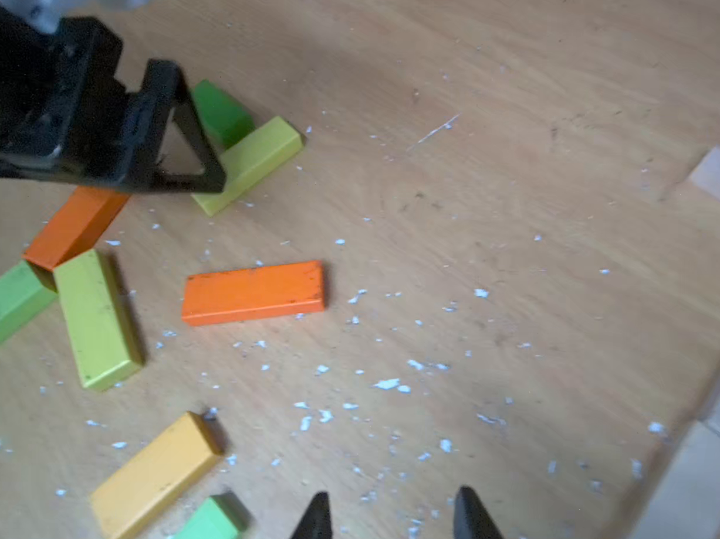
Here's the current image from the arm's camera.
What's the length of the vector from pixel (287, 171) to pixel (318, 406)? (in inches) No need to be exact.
My estimate is 7 in.
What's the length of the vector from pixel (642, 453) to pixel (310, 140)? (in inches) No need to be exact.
My estimate is 12 in.
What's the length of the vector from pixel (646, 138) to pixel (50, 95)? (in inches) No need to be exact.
My estimate is 15 in.
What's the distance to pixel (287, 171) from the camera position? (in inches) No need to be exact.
The depth is 12 in.
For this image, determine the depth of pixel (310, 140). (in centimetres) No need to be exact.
33 cm.
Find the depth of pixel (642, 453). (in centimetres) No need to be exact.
It's 20 cm away.
